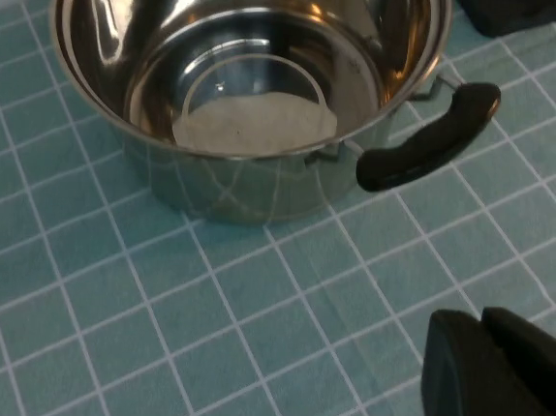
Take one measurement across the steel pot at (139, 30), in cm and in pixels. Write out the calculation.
Real span ≈ 21.6 cm
Edges: (83, 94), (499, 94)
Span in the image = 499 - 83 = 416 px
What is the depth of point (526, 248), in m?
0.411
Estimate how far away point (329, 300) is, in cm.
39.8
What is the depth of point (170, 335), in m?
0.389
